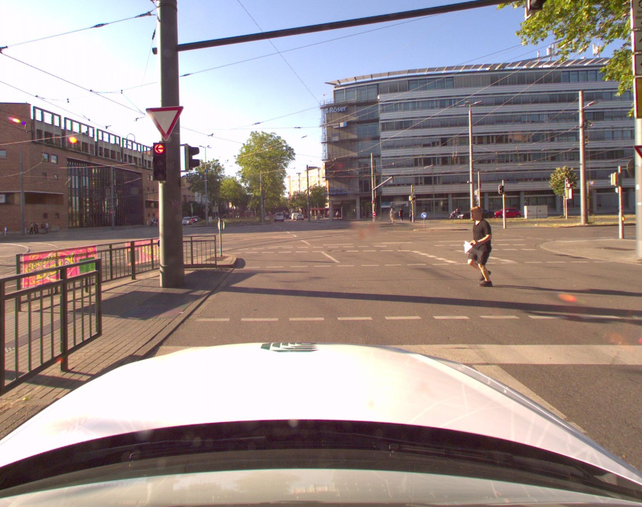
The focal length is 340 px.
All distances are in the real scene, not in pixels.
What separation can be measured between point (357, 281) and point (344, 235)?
50.1 ft

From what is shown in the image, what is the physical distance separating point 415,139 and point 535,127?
1941 cm

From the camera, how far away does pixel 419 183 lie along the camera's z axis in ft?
197

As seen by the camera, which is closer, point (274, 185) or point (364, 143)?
point (364, 143)

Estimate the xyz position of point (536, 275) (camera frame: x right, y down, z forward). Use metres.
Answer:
(5.05, 0.46, 8.83)

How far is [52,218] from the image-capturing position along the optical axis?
52628mm

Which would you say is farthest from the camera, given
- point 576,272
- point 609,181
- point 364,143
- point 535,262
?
point 364,143

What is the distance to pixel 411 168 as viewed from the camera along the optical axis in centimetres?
5982

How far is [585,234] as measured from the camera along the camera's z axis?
20626mm

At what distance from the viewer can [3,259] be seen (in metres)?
14.0

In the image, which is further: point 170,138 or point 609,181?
point 609,181

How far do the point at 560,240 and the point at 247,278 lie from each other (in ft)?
53.2

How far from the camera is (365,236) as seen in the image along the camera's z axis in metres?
21.5

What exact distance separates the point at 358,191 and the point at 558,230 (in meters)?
41.3

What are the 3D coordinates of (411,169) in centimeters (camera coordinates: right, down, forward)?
(1543, -1437, 5985)

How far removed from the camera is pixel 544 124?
59528 mm

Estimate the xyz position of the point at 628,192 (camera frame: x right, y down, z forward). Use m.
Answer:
(51.57, -10.50, 63.18)

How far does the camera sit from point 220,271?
9.28m

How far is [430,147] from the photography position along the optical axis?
59317 mm

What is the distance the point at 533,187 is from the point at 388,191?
77.1 ft

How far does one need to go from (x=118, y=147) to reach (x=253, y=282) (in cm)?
7871

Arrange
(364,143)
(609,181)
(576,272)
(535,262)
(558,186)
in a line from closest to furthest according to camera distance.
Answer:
(576,272) → (535,262) → (609,181) → (558,186) → (364,143)

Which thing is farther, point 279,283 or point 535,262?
point 535,262
